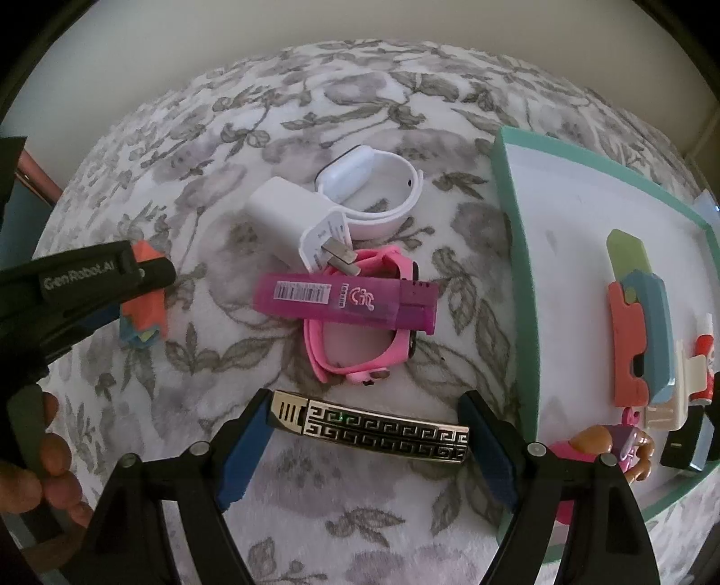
the pink translucent lighter physical width (cm)	2
farther one between the pink translucent lighter and the pink watch	pink watch
